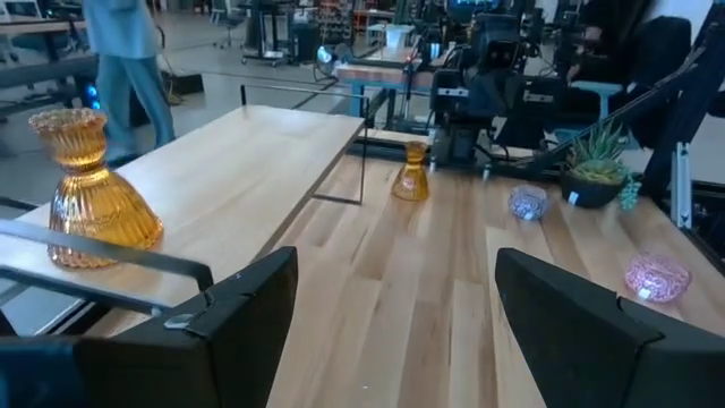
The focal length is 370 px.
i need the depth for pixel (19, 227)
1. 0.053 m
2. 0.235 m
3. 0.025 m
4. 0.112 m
2. 0.235 m
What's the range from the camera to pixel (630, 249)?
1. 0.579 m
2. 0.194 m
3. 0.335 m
1. 0.579 m
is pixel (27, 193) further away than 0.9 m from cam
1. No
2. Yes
2. Yes
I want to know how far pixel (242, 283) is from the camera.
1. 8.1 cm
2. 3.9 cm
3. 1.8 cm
1. 8.1 cm
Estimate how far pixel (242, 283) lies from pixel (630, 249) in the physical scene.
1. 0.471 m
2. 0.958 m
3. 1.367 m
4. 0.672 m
4. 0.672 m
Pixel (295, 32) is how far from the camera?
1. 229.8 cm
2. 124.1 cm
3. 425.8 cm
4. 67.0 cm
3. 425.8 cm
